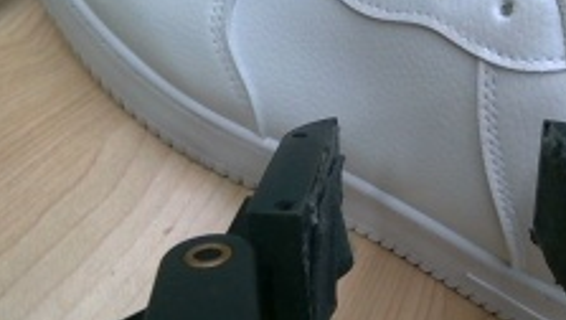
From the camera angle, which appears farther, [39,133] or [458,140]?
[39,133]

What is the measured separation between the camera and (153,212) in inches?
7.29

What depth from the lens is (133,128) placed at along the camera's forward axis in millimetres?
198

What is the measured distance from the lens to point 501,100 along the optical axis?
12.1cm

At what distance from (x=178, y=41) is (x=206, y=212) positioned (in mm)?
56

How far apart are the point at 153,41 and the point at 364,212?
0.079m

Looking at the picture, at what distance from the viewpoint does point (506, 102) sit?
0.398 feet

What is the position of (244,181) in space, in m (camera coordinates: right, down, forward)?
(-0.012, 0.007, 0.188)

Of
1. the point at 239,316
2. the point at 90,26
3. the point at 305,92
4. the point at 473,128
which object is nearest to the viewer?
the point at 239,316

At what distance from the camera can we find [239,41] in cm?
15.8

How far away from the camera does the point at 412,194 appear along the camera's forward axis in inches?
5.99

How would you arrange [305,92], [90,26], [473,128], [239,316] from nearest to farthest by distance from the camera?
[239,316] → [473,128] → [305,92] → [90,26]

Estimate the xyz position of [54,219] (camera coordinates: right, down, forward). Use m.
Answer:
(-0.067, 0.018, 0.181)

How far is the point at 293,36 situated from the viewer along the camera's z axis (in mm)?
152

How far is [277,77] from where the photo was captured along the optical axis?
0.157 m

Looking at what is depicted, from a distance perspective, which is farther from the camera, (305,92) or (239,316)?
(305,92)

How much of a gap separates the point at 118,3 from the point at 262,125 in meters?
0.054

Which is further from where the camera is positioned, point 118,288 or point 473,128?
point 118,288

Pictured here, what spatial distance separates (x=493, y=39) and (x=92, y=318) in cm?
13.4

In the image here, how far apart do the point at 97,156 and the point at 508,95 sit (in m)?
0.132

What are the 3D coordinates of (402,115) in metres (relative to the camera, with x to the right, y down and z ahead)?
(0.031, -0.012, 0.142)

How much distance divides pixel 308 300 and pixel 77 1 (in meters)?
0.140

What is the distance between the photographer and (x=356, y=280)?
0.594 ft
